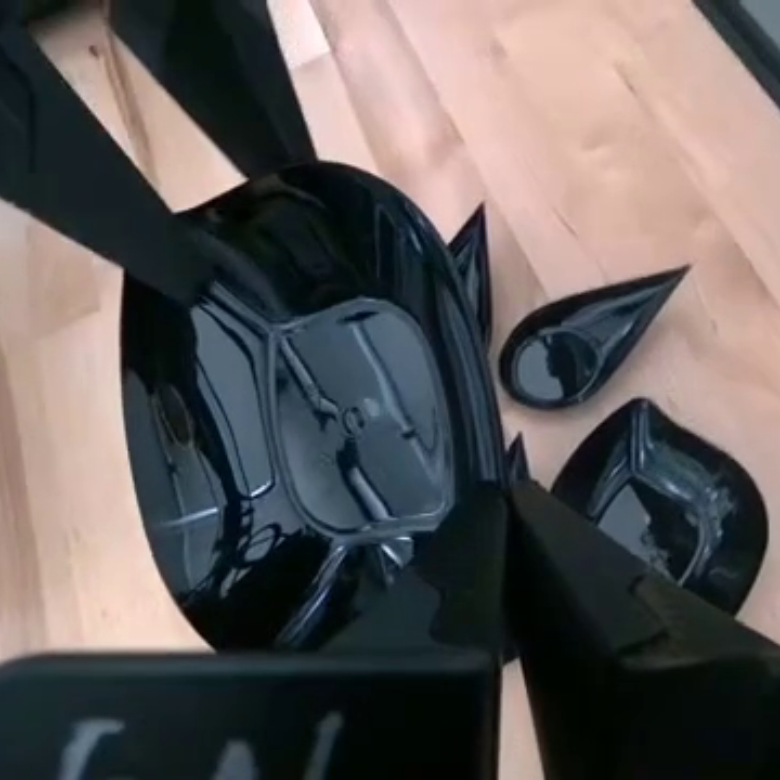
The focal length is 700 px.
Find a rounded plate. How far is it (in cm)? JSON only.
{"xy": [315, 412], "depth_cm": 13.0}
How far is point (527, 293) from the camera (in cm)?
35.3
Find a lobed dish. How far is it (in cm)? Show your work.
Pixel: (664, 482)
Edges: (585, 438), (762, 560)
Size in the image = √((762 - 585)² + (560 - 438)²) = 215 px
Real size ≈ 8.2 cm
Distance from the camera = focal length · real size / size in the image = 700 · 8.2 / 215 = 26.7 cm
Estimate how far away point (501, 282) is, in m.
0.358
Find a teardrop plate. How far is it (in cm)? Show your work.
Pixel: (588, 343)
Edges: (515, 400), (637, 277)
Size in the image = √((637 - 515)² + (400 - 277)²) = 173 px
Real size ≈ 7.9 cm
Distance from the camera = focal length · real size / size in the image = 700 · 7.9 / 173 = 32.0 cm
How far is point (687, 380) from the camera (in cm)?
32.1
